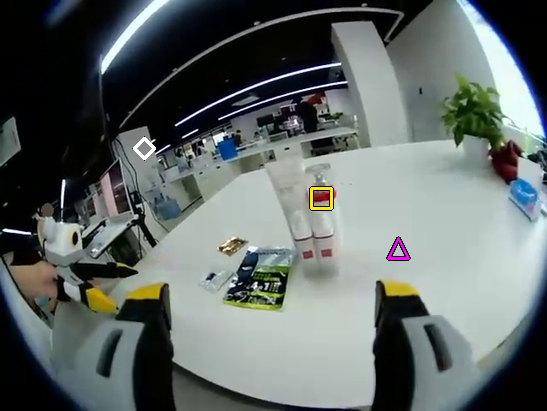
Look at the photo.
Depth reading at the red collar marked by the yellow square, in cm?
25.4 cm
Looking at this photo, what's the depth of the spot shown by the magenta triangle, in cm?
25.5 cm
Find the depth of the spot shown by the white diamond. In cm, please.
367.7 cm
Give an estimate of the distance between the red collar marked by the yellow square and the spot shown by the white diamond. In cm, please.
504.6 cm
